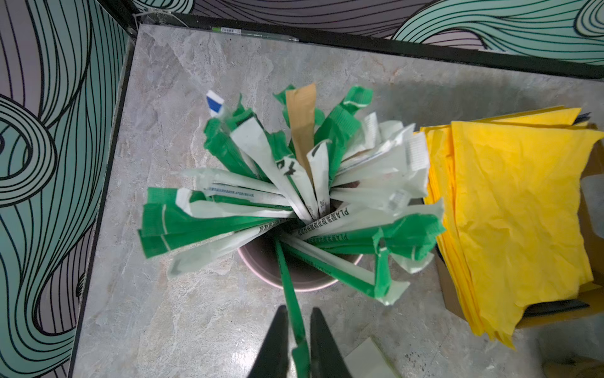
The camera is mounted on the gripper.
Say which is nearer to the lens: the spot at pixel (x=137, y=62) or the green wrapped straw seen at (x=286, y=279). green wrapped straw seen at (x=286, y=279)
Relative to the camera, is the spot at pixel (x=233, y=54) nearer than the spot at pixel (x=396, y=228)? no
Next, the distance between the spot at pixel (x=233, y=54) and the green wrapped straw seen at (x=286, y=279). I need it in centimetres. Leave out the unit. 34.4
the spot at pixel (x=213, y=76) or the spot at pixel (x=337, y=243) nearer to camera spot at pixel (x=337, y=243)
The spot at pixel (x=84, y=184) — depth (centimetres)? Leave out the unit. 33.3
